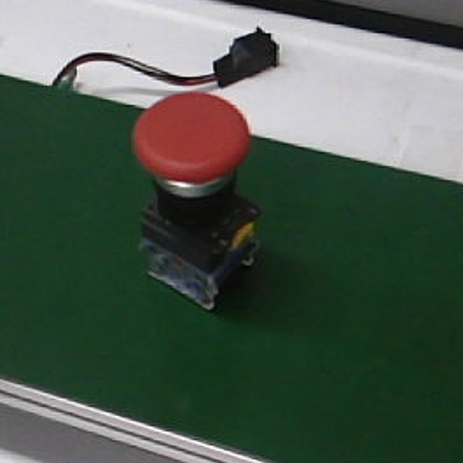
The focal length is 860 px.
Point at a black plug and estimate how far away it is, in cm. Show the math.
Location: (252, 55)
Opposite edges: (214, 71), (274, 43)
Size in pixels = √((274 - 214)² + (71 - 43)²) = 66 px
Actual size ≈ 3.9 cm
Depth = focal length · actual size / size in pixels = 860 · 3.9 / 66 = 50.8 cm
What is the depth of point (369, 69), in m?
0.497
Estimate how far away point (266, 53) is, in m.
0.493
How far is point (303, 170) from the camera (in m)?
0.365
